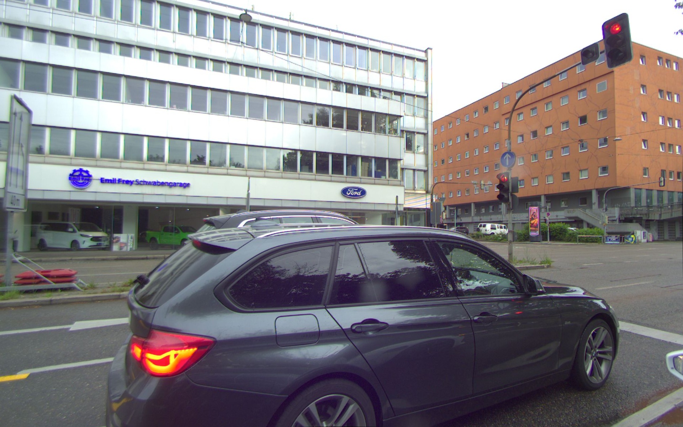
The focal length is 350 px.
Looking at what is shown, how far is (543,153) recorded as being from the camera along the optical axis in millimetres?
59265

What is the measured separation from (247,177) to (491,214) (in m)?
59.5

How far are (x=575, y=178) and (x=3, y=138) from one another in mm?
63373

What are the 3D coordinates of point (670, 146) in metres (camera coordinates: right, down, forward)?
(50.66, -10.34, 54.42)

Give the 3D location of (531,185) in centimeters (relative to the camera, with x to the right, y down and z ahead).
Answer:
(3274, -517, 6112)

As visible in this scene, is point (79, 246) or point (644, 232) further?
point (644, 232)

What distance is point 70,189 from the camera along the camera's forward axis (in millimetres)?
20574

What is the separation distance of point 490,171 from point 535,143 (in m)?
10.9

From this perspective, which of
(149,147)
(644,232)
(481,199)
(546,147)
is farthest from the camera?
(481,199)

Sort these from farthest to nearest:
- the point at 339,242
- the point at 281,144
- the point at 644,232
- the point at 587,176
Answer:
1. the point at 587,176
2. the point at 644,232
3. the point at 281,144
4. the point at 339,242

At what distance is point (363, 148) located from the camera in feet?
91.1

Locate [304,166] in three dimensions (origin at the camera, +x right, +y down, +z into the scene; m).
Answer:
(-3.24, -3.85, 28.50)

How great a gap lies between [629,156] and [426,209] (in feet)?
125

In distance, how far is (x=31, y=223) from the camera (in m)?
26.9

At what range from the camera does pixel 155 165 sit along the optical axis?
22.2 metres

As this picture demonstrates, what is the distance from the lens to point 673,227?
54.2m

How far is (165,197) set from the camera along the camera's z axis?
883 inches

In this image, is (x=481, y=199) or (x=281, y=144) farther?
(x=481, y=199)

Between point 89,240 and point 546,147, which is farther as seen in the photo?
point 546,147

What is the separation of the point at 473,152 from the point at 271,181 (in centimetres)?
6037

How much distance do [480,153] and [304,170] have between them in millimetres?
56739

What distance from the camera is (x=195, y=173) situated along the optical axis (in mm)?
23055

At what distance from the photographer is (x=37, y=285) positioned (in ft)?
21.4
